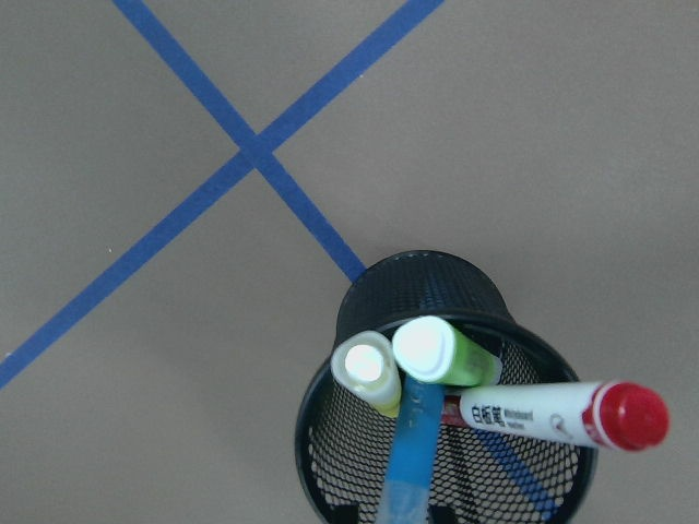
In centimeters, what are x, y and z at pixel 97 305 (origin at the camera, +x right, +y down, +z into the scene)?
(-12.6, 2.2, 25.1)

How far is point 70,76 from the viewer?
0.23 meters

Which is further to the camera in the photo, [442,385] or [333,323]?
[333,323]

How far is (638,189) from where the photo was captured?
21.9 cm

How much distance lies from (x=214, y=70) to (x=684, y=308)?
0.24 metres

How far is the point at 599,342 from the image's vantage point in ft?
0.77

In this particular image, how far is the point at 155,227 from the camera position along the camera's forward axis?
239mm

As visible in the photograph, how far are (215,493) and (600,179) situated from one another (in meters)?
0.25

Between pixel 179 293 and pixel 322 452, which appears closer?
pixel 322 452

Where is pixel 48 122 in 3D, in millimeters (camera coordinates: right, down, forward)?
(-139, -63, 231)

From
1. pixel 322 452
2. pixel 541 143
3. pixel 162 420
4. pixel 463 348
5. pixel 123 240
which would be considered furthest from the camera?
pixel 162 420

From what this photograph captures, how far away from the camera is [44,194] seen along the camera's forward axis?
9.43 inches

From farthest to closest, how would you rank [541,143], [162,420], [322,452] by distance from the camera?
[162,420], [541,143], [322,452]

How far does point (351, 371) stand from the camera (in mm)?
129

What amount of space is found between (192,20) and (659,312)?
246mm

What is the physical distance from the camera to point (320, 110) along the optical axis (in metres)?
0.22

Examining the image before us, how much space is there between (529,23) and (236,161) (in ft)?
0.45

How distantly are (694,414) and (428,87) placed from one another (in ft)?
0.65

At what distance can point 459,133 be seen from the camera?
21.9cm

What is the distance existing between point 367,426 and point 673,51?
7.79 inches

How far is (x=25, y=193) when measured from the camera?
0.24 metres

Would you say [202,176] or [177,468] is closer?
[202,176]

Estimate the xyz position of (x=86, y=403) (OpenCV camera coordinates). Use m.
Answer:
(-0.138, 0.075, 0.265)
